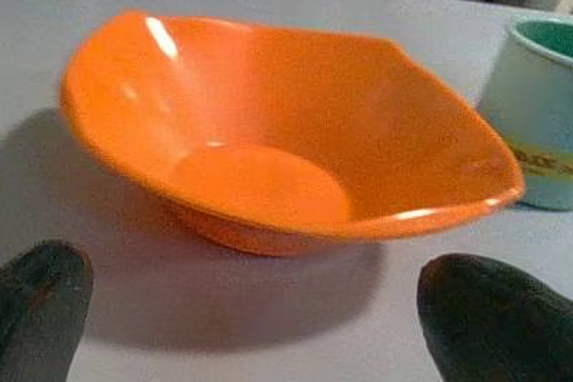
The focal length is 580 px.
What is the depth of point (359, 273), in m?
0.246
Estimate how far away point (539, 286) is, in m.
0.079
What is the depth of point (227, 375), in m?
0.197
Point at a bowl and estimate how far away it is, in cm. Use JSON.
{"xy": [293, 135], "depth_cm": 31.3}
